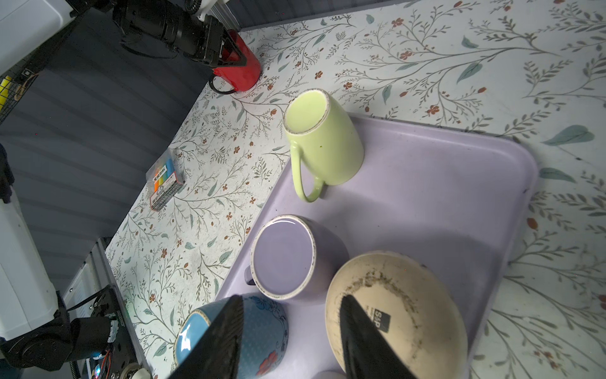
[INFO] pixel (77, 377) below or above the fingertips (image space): below
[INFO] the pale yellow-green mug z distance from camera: 22.3 cm
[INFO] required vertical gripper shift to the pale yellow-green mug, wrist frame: 3.0 cm up
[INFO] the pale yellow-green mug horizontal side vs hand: right
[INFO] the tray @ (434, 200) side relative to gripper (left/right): right
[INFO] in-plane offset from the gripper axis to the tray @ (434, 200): 15.8 cm right, then 3.1 cm down
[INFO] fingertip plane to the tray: 13.6 cm
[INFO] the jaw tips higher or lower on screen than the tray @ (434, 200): lower
